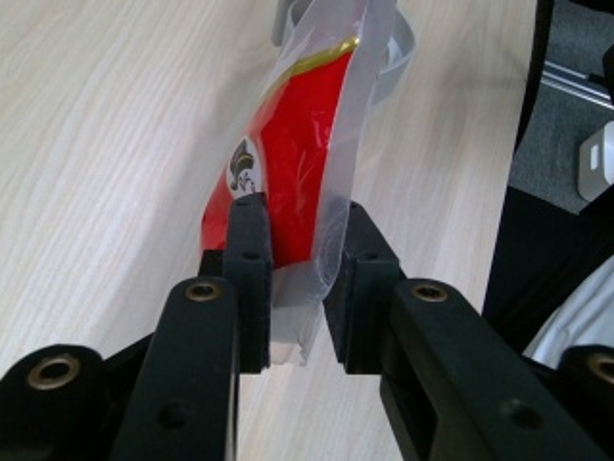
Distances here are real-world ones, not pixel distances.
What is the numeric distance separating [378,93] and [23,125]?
27.9 centimetres

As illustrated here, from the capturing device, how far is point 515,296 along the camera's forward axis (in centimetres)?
41.7

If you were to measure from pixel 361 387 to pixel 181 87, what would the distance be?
281mm

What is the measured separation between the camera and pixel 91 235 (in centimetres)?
29.7

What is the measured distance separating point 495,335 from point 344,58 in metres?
0.062

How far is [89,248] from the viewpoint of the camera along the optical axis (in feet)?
0.964

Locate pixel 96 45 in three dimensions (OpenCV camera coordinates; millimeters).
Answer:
(-187, -165, 352)

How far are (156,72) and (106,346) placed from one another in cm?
23.3

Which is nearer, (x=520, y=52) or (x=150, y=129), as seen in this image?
(x=150, y=129)

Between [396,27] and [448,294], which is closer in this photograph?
[448,294]

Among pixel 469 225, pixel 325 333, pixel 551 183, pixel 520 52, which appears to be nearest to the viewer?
pixel 325 333

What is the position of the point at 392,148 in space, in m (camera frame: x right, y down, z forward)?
(0.072, -0.070, 0.366)

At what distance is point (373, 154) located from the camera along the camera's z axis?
360 mm

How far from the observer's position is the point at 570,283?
0.420m

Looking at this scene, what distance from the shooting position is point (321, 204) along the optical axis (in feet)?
0.306

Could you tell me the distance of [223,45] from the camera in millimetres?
373

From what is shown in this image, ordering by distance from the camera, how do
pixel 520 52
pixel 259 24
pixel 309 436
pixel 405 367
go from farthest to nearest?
pixel 520 52 > pixel 259 24 > pixel 309 436 > pixel 405 367

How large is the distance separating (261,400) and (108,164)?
0.214 metres

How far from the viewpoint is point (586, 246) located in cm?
43.6

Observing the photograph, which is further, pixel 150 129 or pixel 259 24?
pixel 259 24

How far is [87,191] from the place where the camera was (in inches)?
12.12

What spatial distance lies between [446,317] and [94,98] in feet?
1.162

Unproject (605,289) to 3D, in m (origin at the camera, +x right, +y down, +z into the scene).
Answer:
(0.258, 0.051, 0.386)
